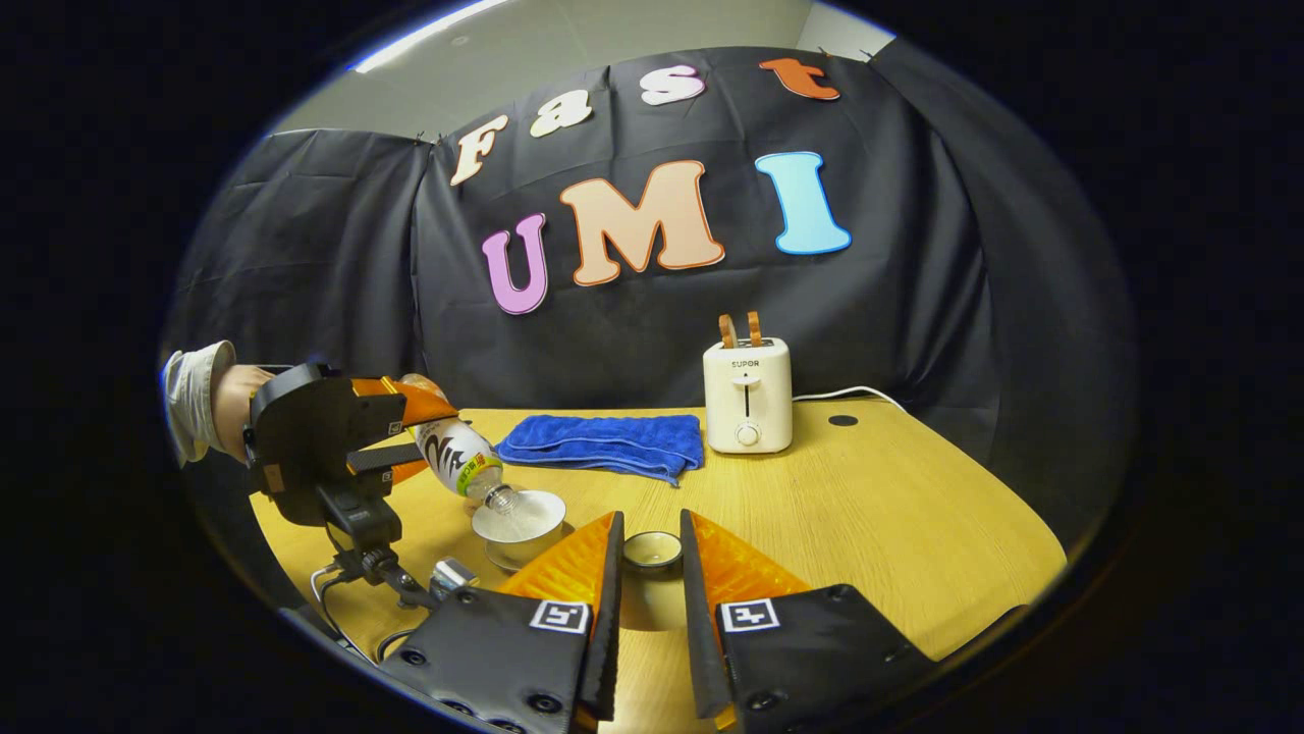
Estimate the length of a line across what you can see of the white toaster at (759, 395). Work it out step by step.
Actual size: about 12.4 cm
Edges: (705, 398), (791, 394)
Size in the image = sqrt((791 - 705)^2 + (398 - 394)^2) = 86 px
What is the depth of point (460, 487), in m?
0.22
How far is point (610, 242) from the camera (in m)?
0.78
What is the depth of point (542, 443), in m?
0.53
